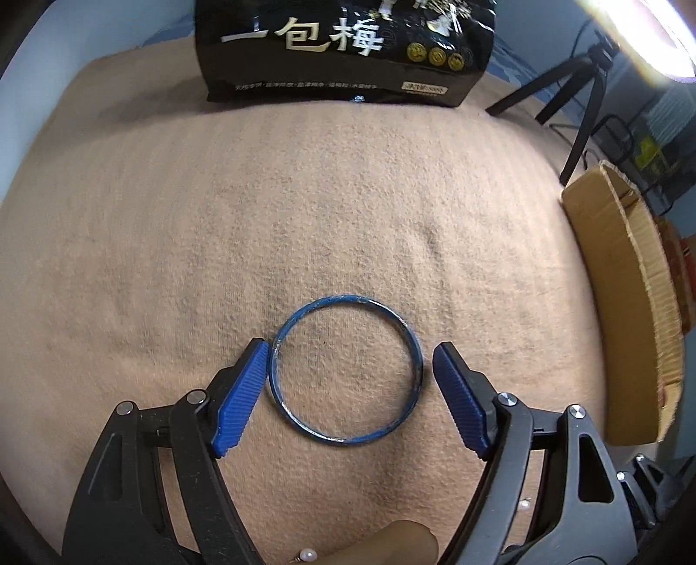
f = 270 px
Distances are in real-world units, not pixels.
* **dist the spot at column 235, row 179 to the spot at column 311, row 453:** 14.9 cm.
* **the spot at column 152, row 225 → the spot at column 451, row 360 length:** 16.5 cm.
* **the spot at column 555, row 237 distance to camera:** 17.8 cm.
* **distance from camera to the spot at column 343, row 464:** 9.9 cm.
